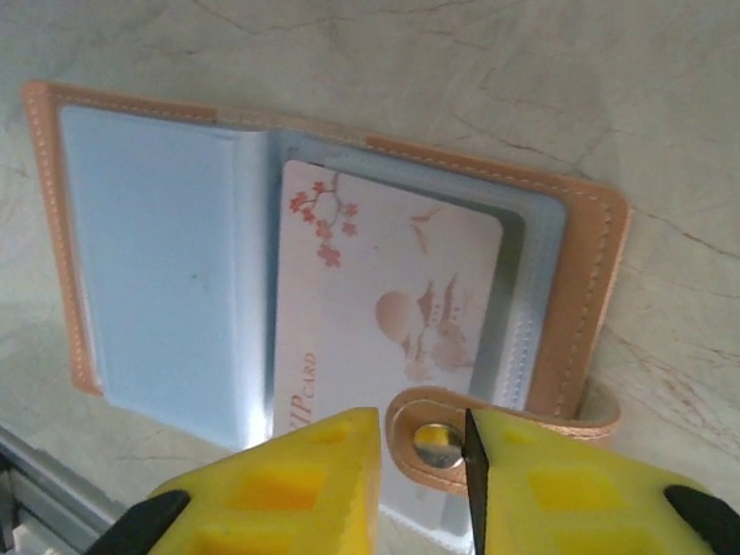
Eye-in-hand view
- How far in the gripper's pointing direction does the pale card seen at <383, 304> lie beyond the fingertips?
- 1.3 inches.
